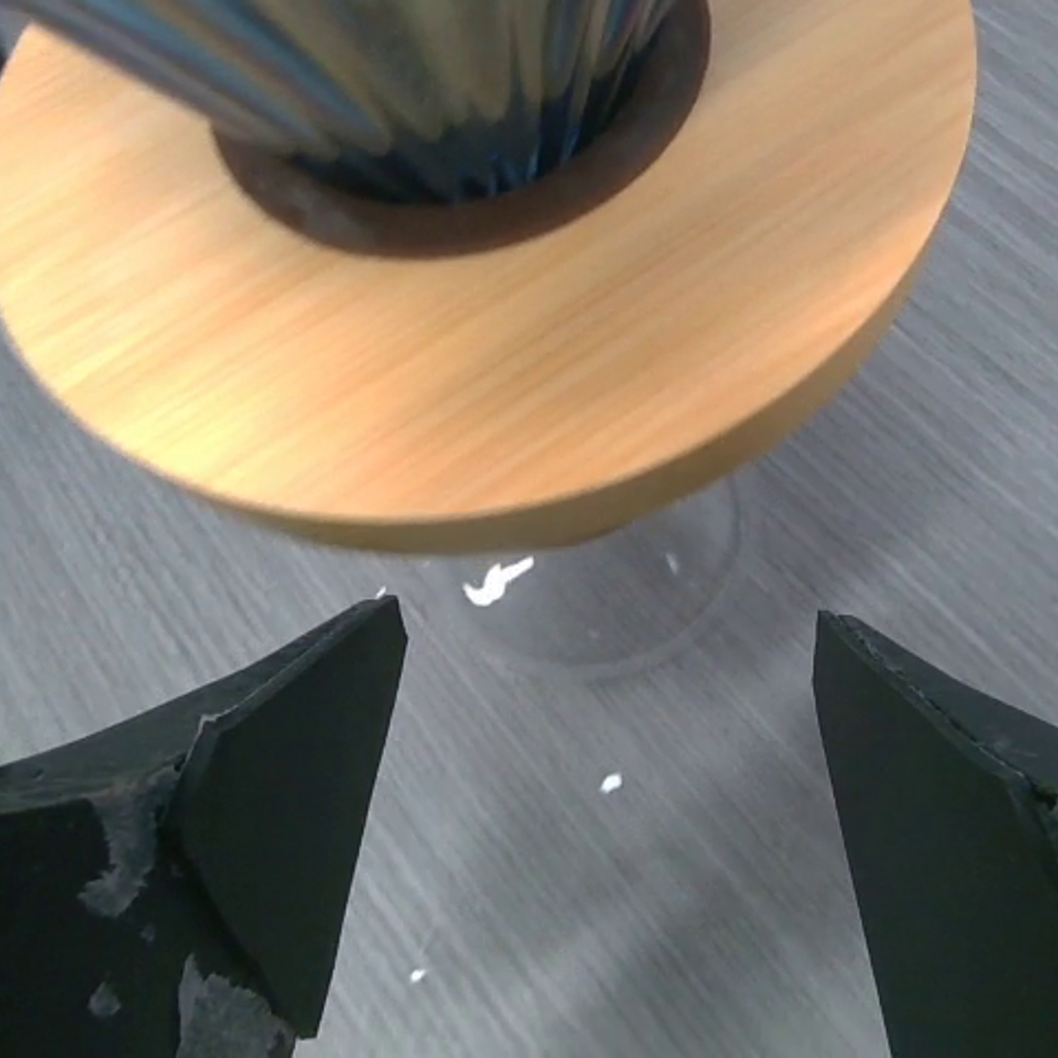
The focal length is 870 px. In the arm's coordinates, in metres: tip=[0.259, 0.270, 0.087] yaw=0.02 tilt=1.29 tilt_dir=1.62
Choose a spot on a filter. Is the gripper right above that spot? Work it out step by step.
Filter: at (406, 100)
Where the gripper would land: (602, 632)
Error right in the image ≈ -0.006 m
Error up in the image ≈ 0.019 m
Image right, in the arm's axes = (cos(yaw), sin(yaw)) = (cos(0.02), sin(0.02)) = (1.000, 0.020)
Image up, in the arm's axes = (-sin(yaw), cos(yaw)) = (-0.020, 1.000)
Move = error right × image right + error up × image up = -0.006 × (1.000, 0.020) + 0.019 × (-0.020, 1.000) = (-0.006, 0.019) m
New position = tip + move = (0.259, 0.270) + (-0.006, 0.019) = (0.253, 0.289) m
Distance to move = √((-0.006)² + 0.019²) = 0.01992 m
Lined up (within 0.02 m)? 0.01992 < 0.02, so yes
